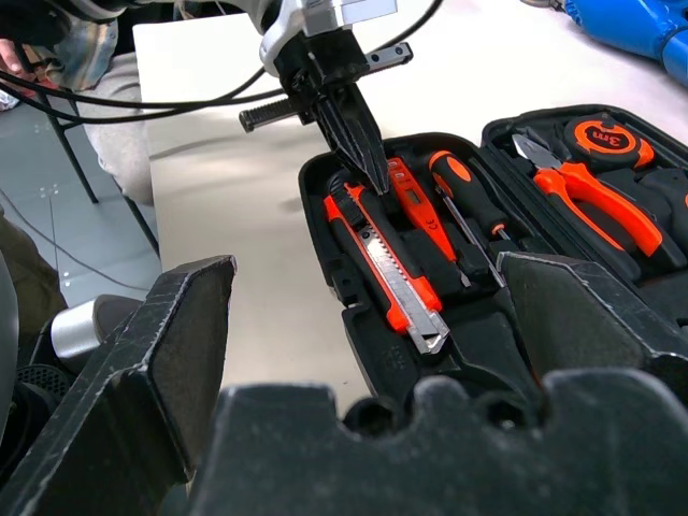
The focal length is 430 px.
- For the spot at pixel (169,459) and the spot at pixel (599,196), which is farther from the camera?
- The spot at pixel (599,196) is more distant.
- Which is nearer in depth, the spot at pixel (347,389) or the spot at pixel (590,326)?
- The spot at pixel (590,326), I think.
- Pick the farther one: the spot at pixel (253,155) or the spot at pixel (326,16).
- The spot at pixel (253,155) is farther.
